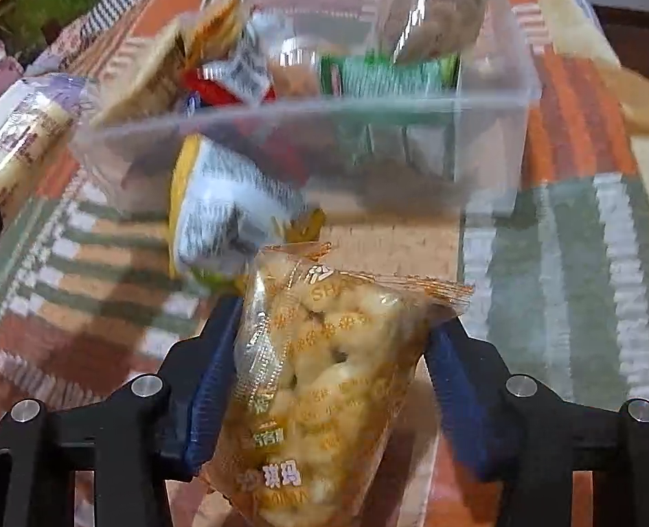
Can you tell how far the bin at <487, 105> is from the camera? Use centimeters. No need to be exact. about 14cm
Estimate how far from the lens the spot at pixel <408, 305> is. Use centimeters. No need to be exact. about 9cm
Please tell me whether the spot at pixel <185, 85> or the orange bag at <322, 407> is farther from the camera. the spot at pixel <185, 85>
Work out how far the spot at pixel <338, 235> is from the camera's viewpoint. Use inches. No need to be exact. about 8in
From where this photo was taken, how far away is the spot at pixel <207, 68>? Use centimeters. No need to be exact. about 21cm
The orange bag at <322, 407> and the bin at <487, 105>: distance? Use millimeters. about 118mm
